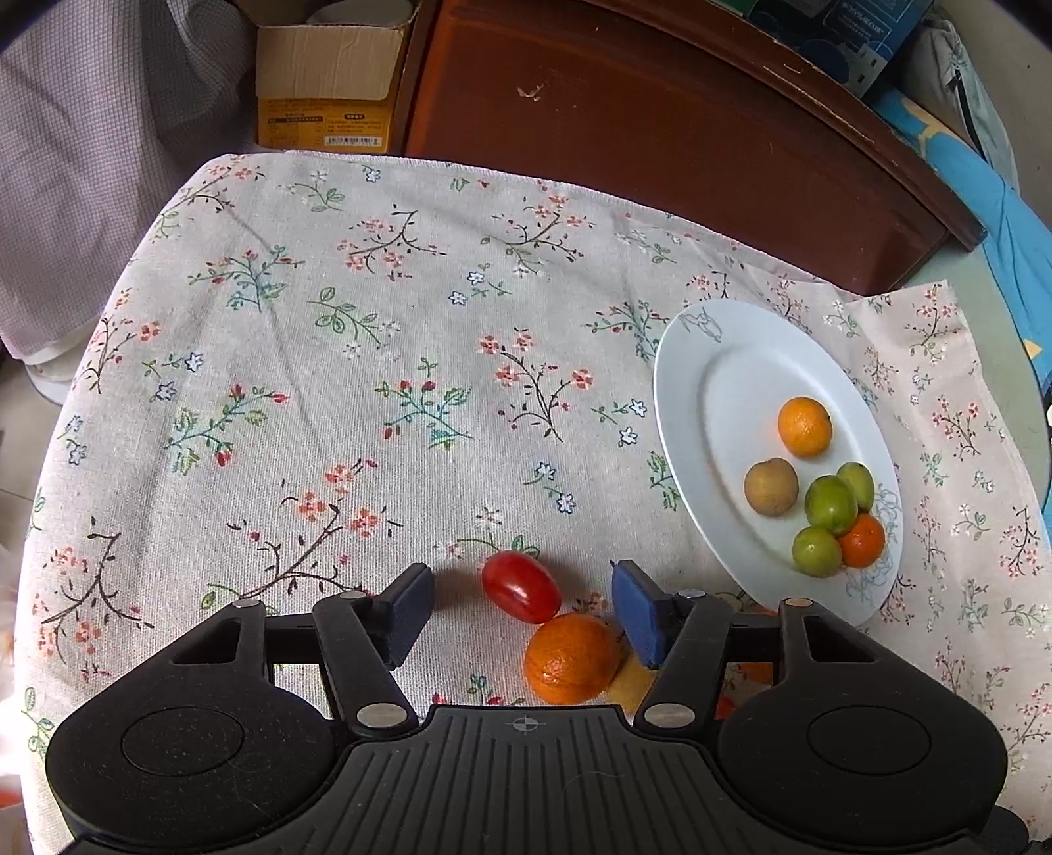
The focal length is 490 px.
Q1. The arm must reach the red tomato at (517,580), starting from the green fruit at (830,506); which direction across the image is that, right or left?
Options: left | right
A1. left

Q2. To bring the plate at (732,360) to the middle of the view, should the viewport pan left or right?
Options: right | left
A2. right

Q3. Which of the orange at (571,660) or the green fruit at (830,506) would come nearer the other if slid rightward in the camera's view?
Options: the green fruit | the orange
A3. the orange

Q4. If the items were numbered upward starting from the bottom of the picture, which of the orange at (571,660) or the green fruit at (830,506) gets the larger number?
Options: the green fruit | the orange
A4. the green fruit

